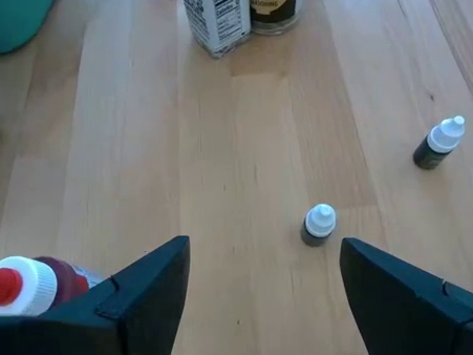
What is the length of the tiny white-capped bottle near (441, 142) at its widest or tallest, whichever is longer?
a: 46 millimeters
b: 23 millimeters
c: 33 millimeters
a
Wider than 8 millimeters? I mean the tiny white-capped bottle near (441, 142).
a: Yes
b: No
a
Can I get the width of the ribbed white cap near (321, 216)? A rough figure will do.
17 millimeters
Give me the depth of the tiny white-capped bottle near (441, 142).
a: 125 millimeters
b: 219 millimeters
b
